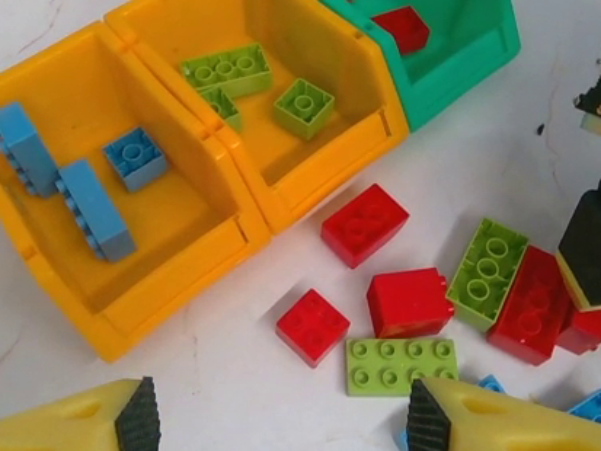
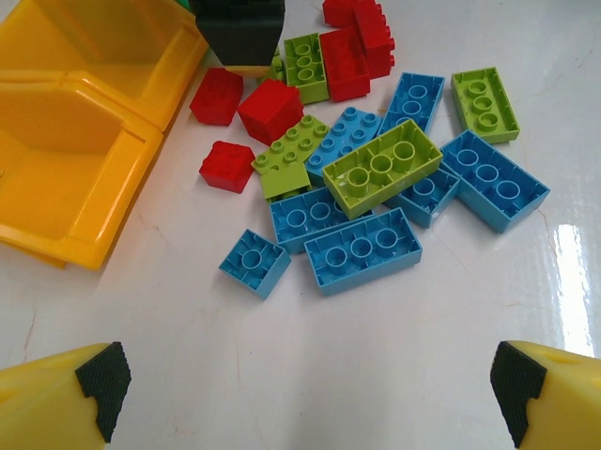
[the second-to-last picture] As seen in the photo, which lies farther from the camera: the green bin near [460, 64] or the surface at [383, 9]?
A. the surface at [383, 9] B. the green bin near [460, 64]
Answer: A. the surface at [383, 9]
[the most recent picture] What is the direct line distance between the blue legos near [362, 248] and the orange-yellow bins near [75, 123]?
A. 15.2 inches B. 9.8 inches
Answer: B. 9.8 inches
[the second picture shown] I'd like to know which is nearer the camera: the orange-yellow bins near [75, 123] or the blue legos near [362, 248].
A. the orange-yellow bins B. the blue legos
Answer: B. the blue legos
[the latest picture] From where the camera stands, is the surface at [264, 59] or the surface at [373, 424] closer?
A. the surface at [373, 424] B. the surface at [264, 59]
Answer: A. the surface at [373, 424]
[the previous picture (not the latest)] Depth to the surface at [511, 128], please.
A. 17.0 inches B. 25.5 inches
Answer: A. 17.0 inches
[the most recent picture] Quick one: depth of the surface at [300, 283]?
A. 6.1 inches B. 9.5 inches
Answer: B. 9.5 inches
